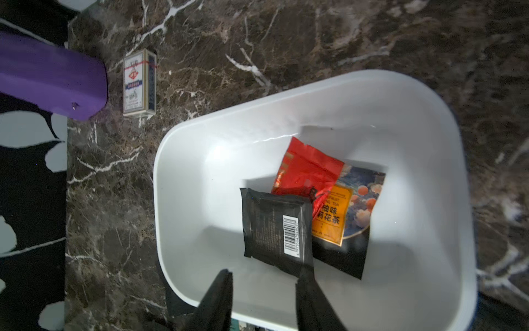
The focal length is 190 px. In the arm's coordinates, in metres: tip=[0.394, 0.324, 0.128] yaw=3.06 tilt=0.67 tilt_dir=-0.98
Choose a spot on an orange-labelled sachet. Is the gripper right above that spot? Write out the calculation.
Orange-labelled sachet: at (332, 218)
Where the gripper would land: (300, 234)
Error right in the picture ≈ 0.024 m
Error up in the picture ≈ 0.013 m
Picture right, in the arm's axes = (cos(yaw), sin(yaw)) = (cos(3.06), sin(3.06)) = (-0.997, 0.082)
Picture up, in the arm's axes = (-sin(yaw), cos(yaw)) = (-0.082, -0.997)
Move = error right × picture right + error up × picture up = 0.024 × (-0.997, 0.082) + 0.013 × (-0.082, -0.997) = (-0.025, -0.011) m
New position = tip + move = (0.394, 0.324) + (-0.025, -0.011) = (0.369, 0.313) m
Length of the move = √((-0.025)² + (-0.011)²) = 0.027 m
Lined up (within 0.02 m)? 0.027 ≥ 0.02, so no
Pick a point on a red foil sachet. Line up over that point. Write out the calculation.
Red foil sachet: at (306, 169)
Where the gripper would land: (300, 234)
Error right in the picture ≈ 0.004 m
Error up in the picture ≈ 0.053 m
Picture right, in the arm's axes = (cos(yaw), sin(yaw)) = (cos(3.06), sin(3.06)) = (-0.997, 0.082)
Picture up, in the arm's axes = (-sin(yaw), cos(yaw)) = (-0.082, -0.997)
Move = error right × picture right + error up × picture up = 0.004 × (-0.997, 0.082) + 0.053 × (-0.082, -0.997) = (-0.008, -0.053) m
New position = tip + move = (0.394, 0.324) + (-0.008, -0.053) = (0.386, 0.271) m
Length of the move = √((-0.008)² + (-0.053)²) = 0.054 m
Lined up already (within 0.02 m)? 0.054 ≥ 0.02, so no
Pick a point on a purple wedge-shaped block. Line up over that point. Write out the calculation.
Purple wedge-shaped block: at (51, 80)
Where the gripper would land: (300, 234)
Error right in the picture ≈ -0.385 m
Error up in the picture ≈ 0.187 m
Picture right, in the arm's axes = (cos(yaw), sin(yaw)) = (cos(3.06), sin(3.06)) = (-0.997, 0.082)
Picture up, in the arm's axes = (-sin(yaw), cos(yaw)) = (-0.082, -0.997)
Move = error right × picture right + error up × picture up = -0.385 × (-0.997, 0.082) + 0.187 × (-0.082, -0.997) = (0.369, -0.218) m
New position = tip + move = (0.394, 0.324) + (0.369, -0.218) = (0.763, 0.106) m
Length of the move = √(0.369² + (-0.218)²) = 0.429 m
Lined up already (within 0.02 m)? 0.429 ≥ 0.02, so no
